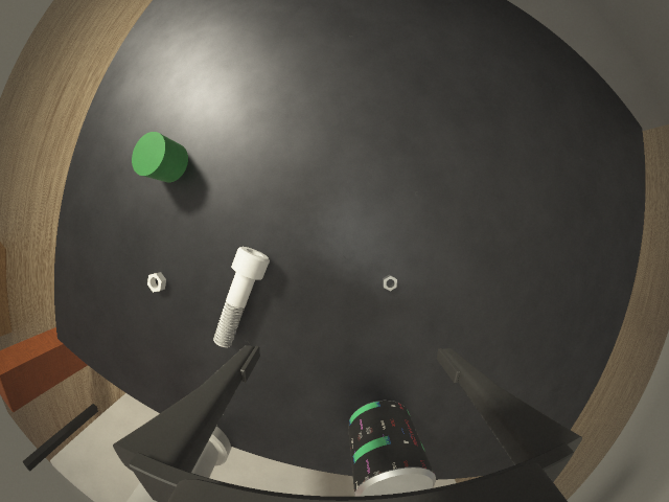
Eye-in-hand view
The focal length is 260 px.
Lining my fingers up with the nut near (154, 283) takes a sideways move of 21.0 cm left.
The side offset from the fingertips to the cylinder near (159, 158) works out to 16.8 cm left.
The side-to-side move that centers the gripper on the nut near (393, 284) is 4.8 cm right.
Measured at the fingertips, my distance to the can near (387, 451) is 13.3 cm.
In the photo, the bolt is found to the left of the gripper.
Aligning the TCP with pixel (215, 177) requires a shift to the left.
